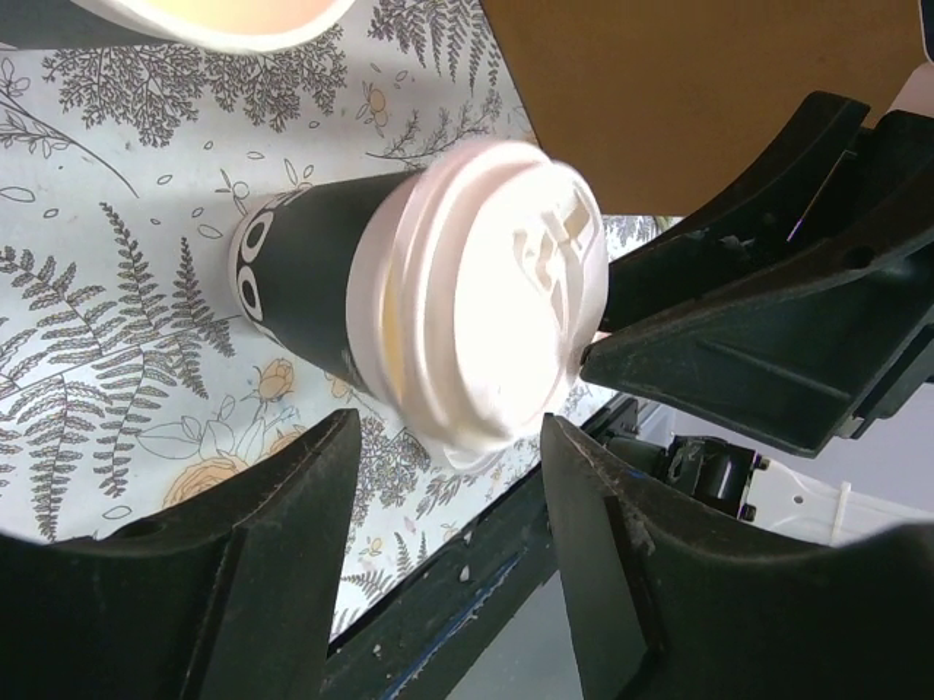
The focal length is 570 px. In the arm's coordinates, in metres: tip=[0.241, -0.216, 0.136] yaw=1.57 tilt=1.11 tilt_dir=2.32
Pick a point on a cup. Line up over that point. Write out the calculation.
Cup: pixel (445, 285)
Where the gripper would land: (450, 424)
Gap right in the image: about -0.006 m
Gap up in the image: about 0.036 m
Image right, in the arm's axes = (cos(yaw), sin(yaw)) = (cos(1.57), sin(1.57)) = (0.001, 1.000)
Image up, in the arm's axes = (-sin(yaw), cos(yaw)) = (-1.000, 0.001)
Move = gap right * image right + gap up * image up = -0.006 * (0.001, 1.000) + 0.036 * (-1.000, 0.001) = (-0.036, -0.006) m
Target = tip + move = (0.241, -0.216) + (-0.036, -0.006) = (0.205, -0.222) m
Distance to move = sqrt((-0.036)^2 + (-0.006)^2) = 0.036 m
Lined up before the move (within 0.02 m)? 0.036 >= 0.02, so no
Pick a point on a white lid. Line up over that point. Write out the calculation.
White lid: pixel (501, 270)
Where the gripper would land: (450, 424)
Gap right in the image: about 0.012 m
Gap up in the image: about 0.039 m
Image right, in the arm's axes = (cos(yaw), sin(yaw)) = (cos(1.57), sin(1.57)) = (0.001, 1.000)
Image up, in the arm's axes = (-sin(yaw), cos(yaw)) = (-1.000, 0.001)
Move = gap right * image right + gap up * image up = 0.012 * (0.001, 1.000) + 0.039 * (-1.000, 0.001) = (-0.039, 0.012) m
Target = tip + move = (0.241, -0.216) + (-0.039, 0.012) = (0.202, -0.204) m
Distance to move = sqrt((-0.039)^2 + 0.012^2) = 0.041 m
Lined up before the move (within 0.02 m)? 0.041 >= 0.02, so no
